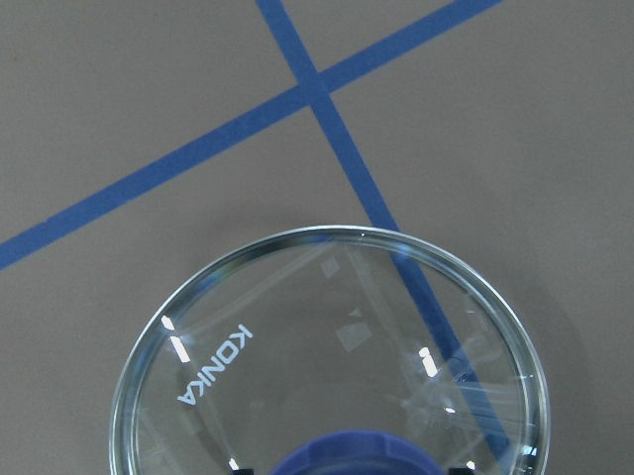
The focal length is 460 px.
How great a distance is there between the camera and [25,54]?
19.7cm

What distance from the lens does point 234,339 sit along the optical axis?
205 millimetres

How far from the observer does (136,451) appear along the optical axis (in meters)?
0.204

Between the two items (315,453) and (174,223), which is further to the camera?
(174,223)

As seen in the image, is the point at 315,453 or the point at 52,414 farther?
the point at 52,414

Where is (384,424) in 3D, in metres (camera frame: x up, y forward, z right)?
(-0.086, 0.213, 0.031)

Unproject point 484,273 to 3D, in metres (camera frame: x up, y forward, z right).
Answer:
(-0.016, 0.217, 0.079)

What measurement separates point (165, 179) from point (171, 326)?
0.213ft

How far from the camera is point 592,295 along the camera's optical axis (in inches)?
8.69

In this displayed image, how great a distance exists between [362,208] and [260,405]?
0.101 meters

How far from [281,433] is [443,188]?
13.5cm

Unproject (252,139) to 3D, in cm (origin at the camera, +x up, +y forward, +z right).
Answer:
(4.5, 20.5, -2.9)

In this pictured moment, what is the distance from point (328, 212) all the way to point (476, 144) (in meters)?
0.075

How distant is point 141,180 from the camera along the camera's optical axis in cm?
20.4

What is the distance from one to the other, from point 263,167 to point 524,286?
13.5cm

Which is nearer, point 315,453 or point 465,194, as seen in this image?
point 315,453

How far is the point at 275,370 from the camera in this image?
208 millimetres

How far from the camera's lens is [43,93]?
0.652ft

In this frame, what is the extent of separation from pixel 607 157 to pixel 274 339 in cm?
17.7

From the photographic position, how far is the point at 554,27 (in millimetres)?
210

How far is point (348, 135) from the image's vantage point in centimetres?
20.8
